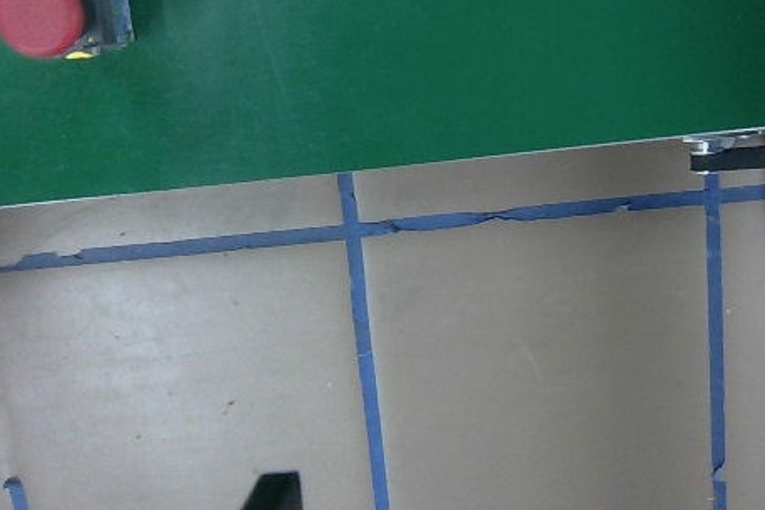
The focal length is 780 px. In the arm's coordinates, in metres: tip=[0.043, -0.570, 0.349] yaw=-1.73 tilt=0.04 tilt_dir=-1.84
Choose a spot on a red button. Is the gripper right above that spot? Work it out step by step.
Red button: pixel (35, 10)
Spot straight below the gripper: (474, 231)
Error right in the image ~ -0.205 m
Error up in the image ~ 0.129 m
Image right, in the arm's axes = (cos(yaw), sin(yaw)) = (cos(-1.73), sin(-1.73)) = (-0.159, -0.987)
Image up, in the arm's axes = (-sin(yaw), cos(yaw)) = (0.987, -0.159)
Move = error right * image right + error up * image up = -0.205 * (-0.159, -0.987) + 0.129 * (0.987, -0.159) = (0.160, 0.182) m
Target = tip + move = (0.043, -0.570) + (0.160, 0.182) = (0.203, -0.388) m
Length of the move = sqrt(0.160**2 + 0.182**2) = 0.242 m
Lined up (within 0.02 m)? 0.242 >= 0.02, so no
